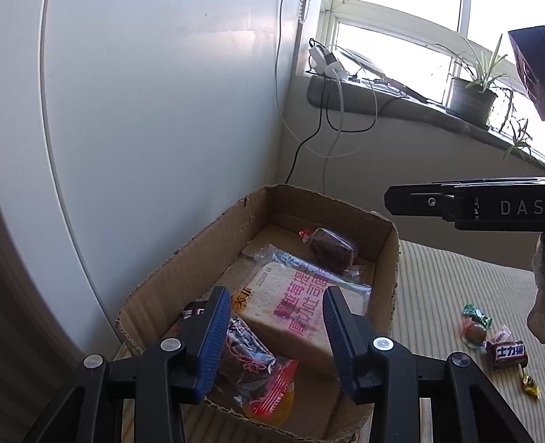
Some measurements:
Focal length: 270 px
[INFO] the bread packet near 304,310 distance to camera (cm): 21
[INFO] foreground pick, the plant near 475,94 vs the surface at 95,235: surface at 95,235
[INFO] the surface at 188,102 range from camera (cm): 22
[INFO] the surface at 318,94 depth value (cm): 60
